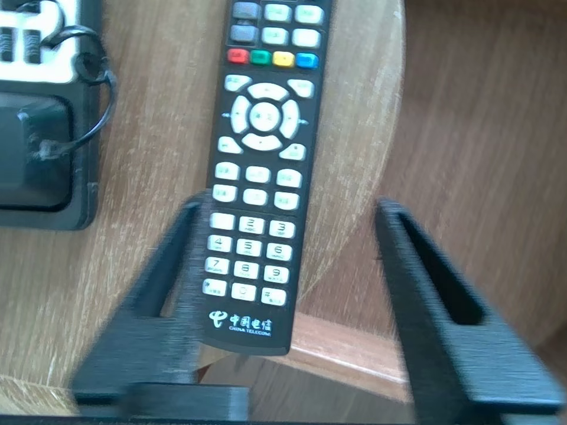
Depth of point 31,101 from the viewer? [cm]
Roughly 16 centimetres.

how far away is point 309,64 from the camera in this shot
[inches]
Depth: 7 inches.

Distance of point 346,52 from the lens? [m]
Estimated at 0.19 metres.

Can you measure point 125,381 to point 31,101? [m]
Estimated: 0.15 metres.

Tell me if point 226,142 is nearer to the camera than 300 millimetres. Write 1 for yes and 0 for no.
1

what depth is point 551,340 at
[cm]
Its depth is about 29 centimetres.

